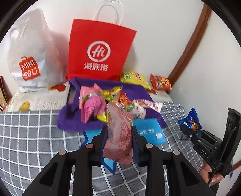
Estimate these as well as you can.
> In three-dimensional space, how far apart are the blue packet seen at 191,120 and the red paper bag seen at 99,54? Report lengths in millimeters.
Roughly 355 mm.
> The blue packet seen at 191,120 vs the pink snack packet seen at 119,135: how much deeper into the scene is the first? Report lengths in millimeters.
Roughly 62 mm.
> Find the difference in distance from the camera, the spot at pixel 174,111 versus the red paper bag seen at 99,54. Report lengths in millimeters.
Roughly 154 mm.
> I need the actual distance from the spot at pixel 134,95 to the spot at pixel 92,117, not the on-screen one. Report lengths in millimeters.
Roughly 243 mm.
